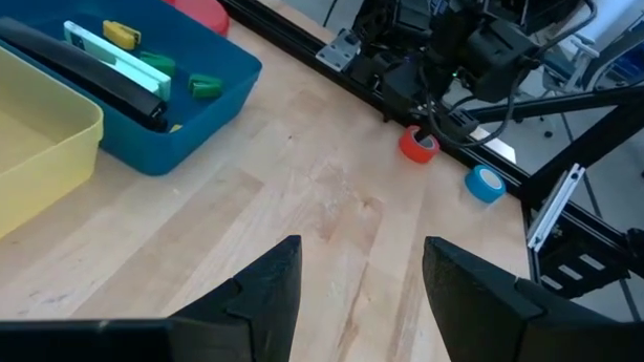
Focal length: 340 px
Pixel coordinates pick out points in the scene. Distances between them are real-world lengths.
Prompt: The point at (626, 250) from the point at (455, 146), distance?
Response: They're about 36.3 centimeters apart.

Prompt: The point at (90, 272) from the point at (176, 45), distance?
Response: They're about 29.6 centimeters apart.

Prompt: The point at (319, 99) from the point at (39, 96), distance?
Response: They're about 34.6 centimeters apart.

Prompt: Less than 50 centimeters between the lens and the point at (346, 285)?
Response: Yep.

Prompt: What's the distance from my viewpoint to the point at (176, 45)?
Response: I'd estimate 43.0 centimeters.

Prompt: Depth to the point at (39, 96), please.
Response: That's 28.6 centimeters.

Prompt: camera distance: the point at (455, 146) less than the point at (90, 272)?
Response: Nope.

